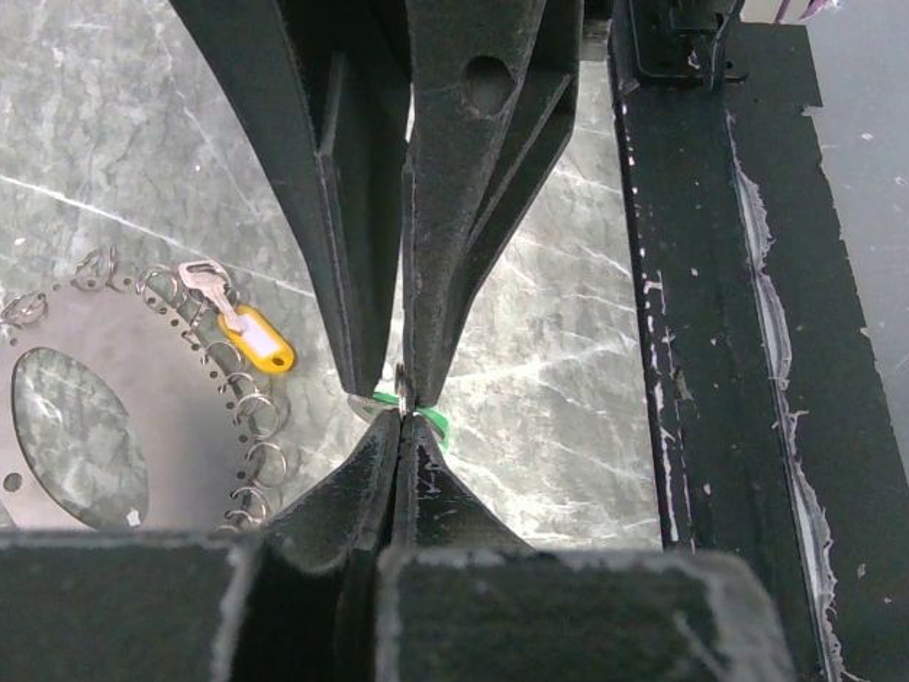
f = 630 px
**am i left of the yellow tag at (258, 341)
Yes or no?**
no

